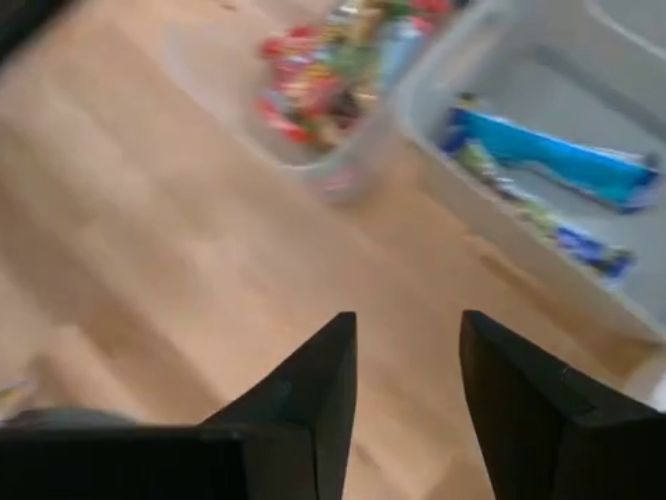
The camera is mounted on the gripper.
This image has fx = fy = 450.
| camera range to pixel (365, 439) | 270 mm |
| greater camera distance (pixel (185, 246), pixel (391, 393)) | pixel (185, 246) |
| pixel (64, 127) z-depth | 369 mm |
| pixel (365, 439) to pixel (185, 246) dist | 177 mm |
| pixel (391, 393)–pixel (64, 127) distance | 322 mm |
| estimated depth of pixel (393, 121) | 230 mm |
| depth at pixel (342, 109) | 289 mm |
